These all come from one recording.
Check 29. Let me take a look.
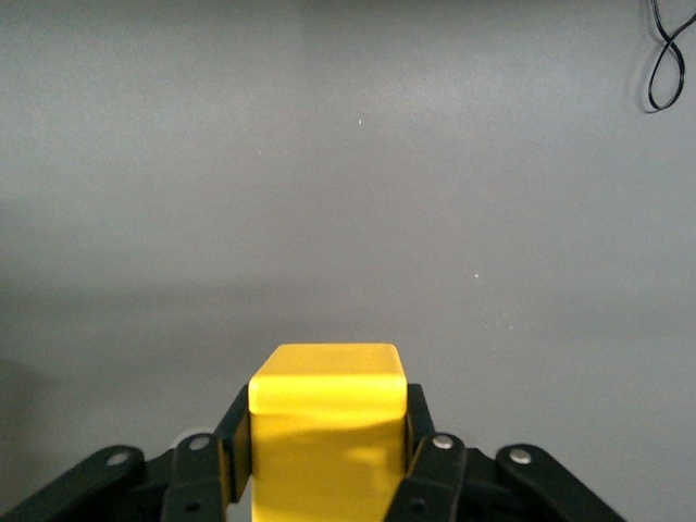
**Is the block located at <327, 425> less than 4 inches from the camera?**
no

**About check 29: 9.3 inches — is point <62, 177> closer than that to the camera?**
no

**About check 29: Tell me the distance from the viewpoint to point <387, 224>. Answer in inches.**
20.3

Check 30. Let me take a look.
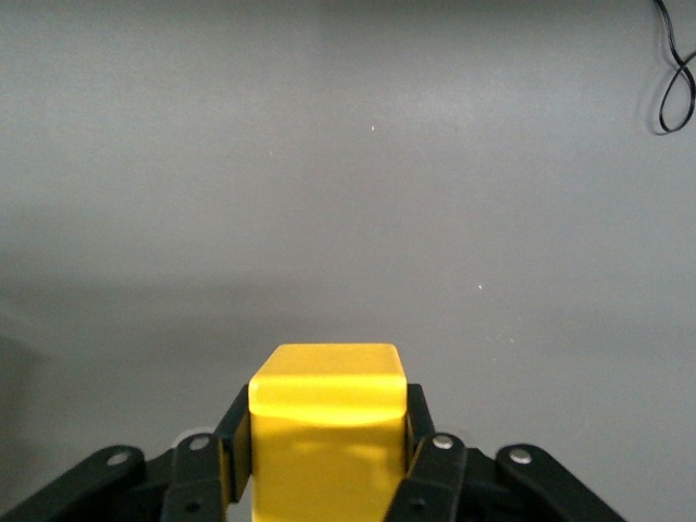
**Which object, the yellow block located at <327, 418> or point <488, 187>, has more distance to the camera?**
point <488, 187>

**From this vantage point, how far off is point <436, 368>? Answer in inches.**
22.0

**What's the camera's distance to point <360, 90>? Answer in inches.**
18.9

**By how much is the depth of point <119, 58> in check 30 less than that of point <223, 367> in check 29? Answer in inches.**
3.4

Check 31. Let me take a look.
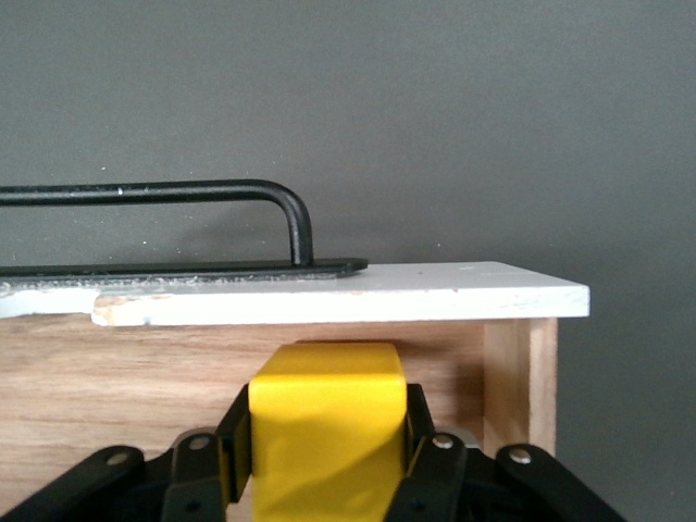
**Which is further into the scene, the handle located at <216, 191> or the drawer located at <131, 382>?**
drawer

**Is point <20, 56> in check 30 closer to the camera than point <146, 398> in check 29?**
yes

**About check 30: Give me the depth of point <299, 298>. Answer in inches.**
21.2

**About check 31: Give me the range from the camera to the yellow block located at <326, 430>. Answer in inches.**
5.2

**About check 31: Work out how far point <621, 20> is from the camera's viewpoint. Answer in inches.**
11.3

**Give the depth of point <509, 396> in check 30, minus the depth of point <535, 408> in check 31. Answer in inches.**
17.0

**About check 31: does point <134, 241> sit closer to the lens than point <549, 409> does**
no

